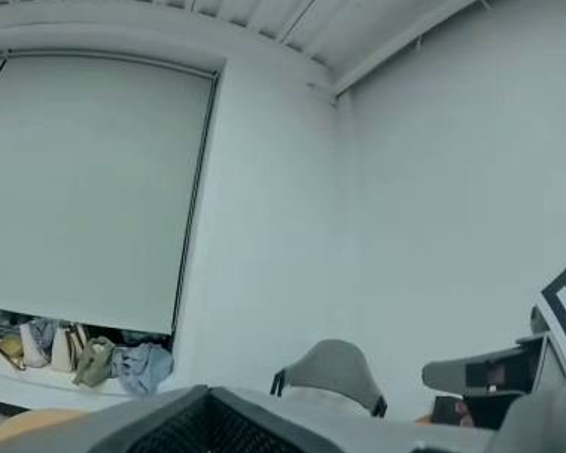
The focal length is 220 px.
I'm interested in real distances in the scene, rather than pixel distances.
Operator: I want to know how far pixel 247,279 is from pixel 288,224.
Robot: 0.47m
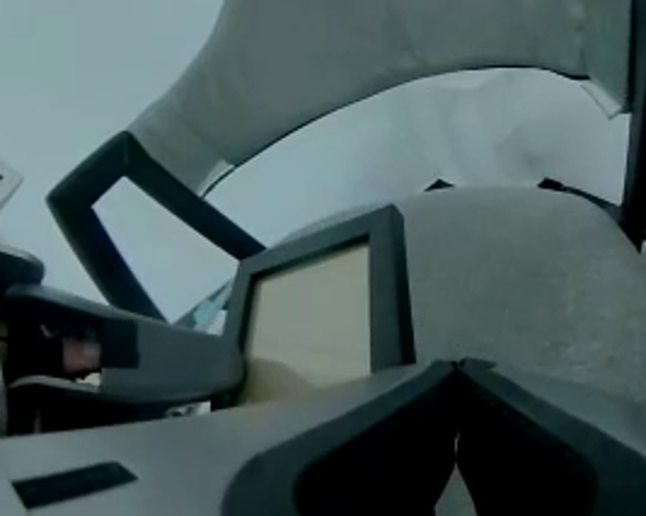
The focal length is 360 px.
Operator: I want to know how far pixel 139,301 is from pixel 480,20.
Robot: 0.44m
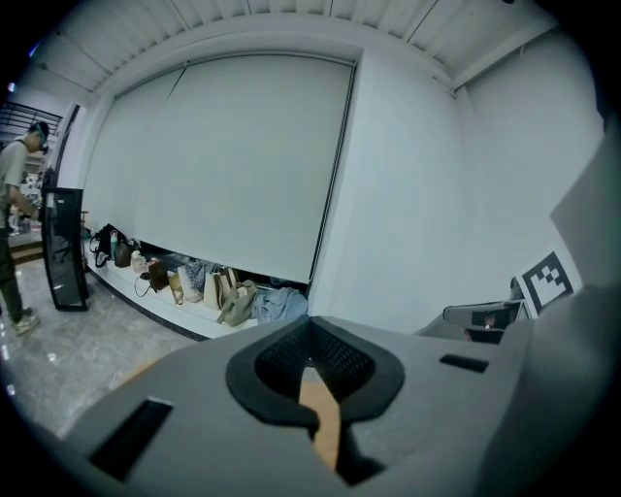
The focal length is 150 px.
Operator: I want to know how far pixel 426,170 is from pixel 397,182.
Robot: 0.28m
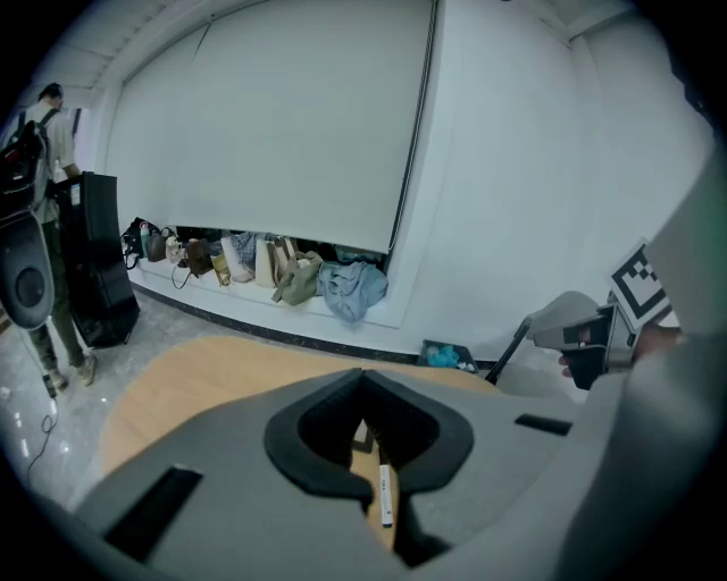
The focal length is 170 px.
Operator: I want to know how far pixel 203,280 is from pixel 461,174.
Robot: 1.45m
